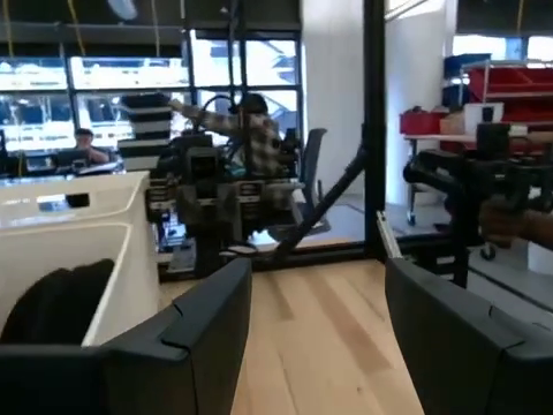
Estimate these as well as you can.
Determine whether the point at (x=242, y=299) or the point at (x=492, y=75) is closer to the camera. The point at (x=242, y=299)
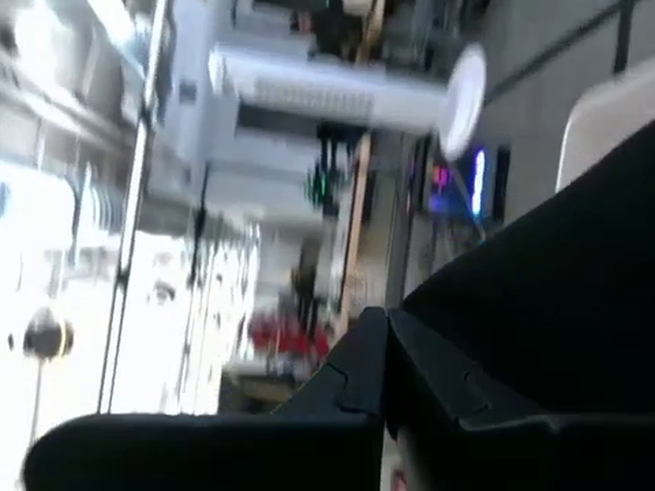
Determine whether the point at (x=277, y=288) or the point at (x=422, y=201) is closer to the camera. The point at (x=422, y=201)
